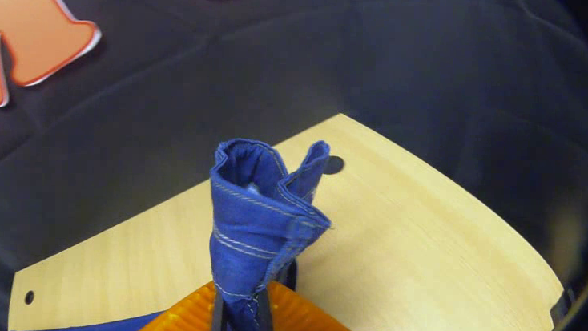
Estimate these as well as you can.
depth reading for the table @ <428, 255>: 31cm
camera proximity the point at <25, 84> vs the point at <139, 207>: the point at <25, 84>
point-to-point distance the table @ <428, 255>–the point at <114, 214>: 62cm
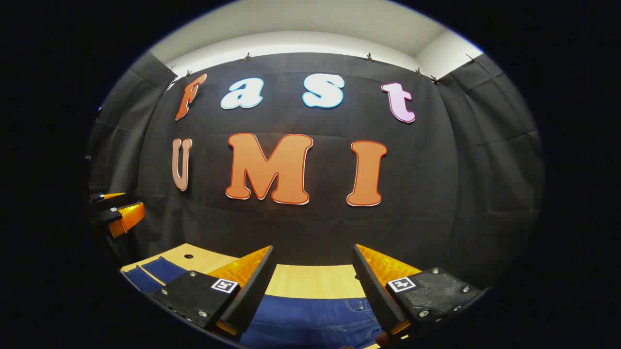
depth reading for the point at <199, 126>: 63cm
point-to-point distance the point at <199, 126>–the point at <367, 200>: 96cm
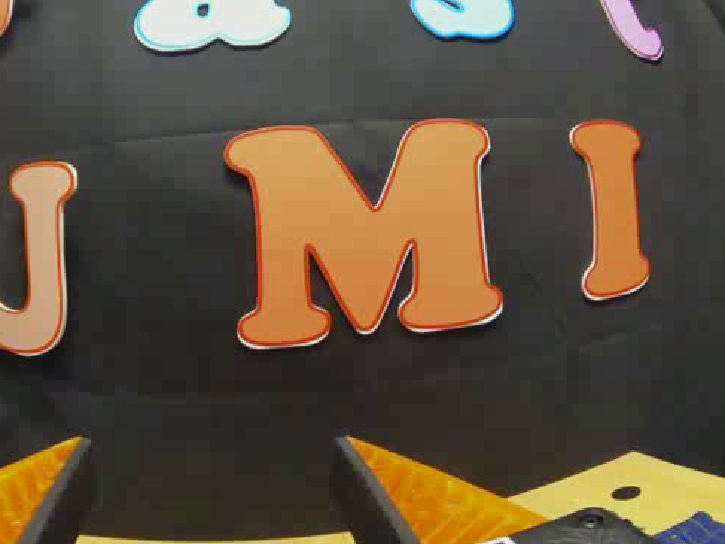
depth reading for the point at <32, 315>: 56cm
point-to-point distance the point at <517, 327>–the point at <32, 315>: 73cm
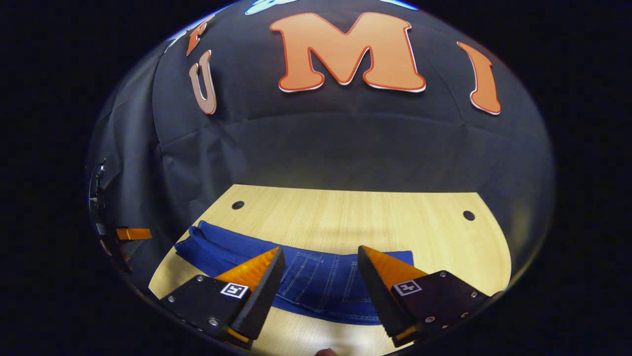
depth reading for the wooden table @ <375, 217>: 39cm
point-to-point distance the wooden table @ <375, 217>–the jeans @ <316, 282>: 24cm
